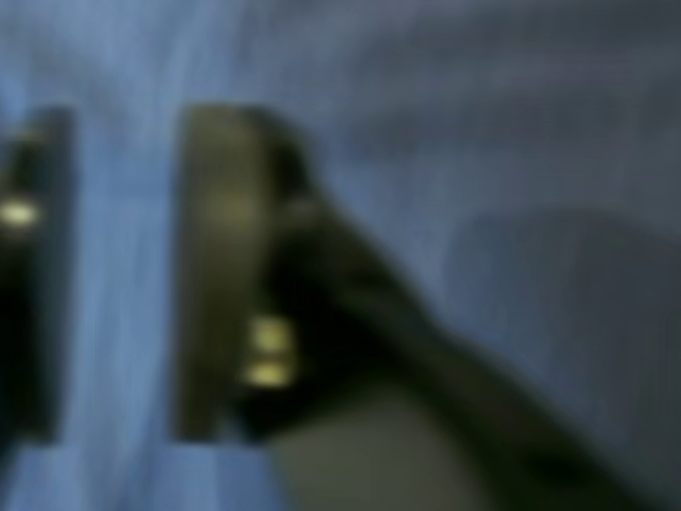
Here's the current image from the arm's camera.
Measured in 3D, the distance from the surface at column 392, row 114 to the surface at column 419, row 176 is 0.02 metres.
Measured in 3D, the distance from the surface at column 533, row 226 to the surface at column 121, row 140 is 0.13 metres.
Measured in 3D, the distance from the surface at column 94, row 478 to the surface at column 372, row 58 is 0.16 metres.
